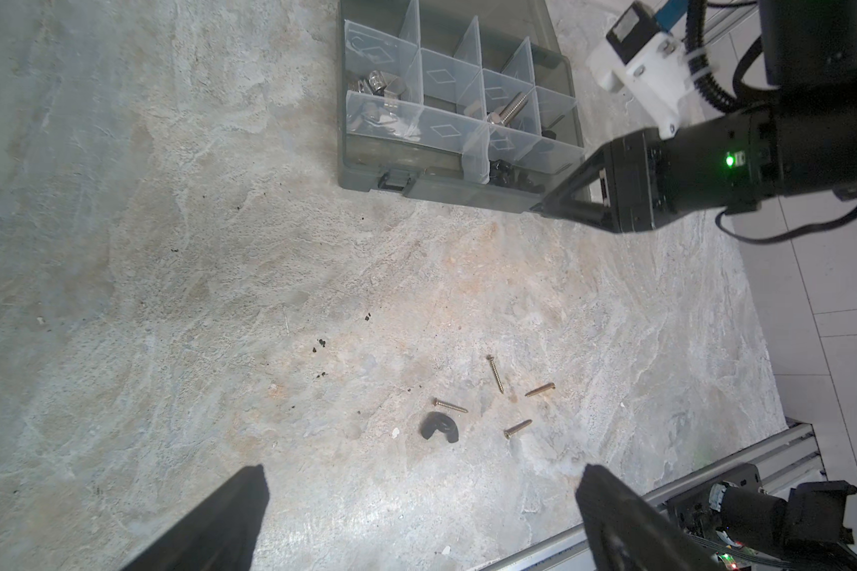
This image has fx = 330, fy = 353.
Laterally, the matt black clip lies away from the gripper tips by 2.0 centimeters right.
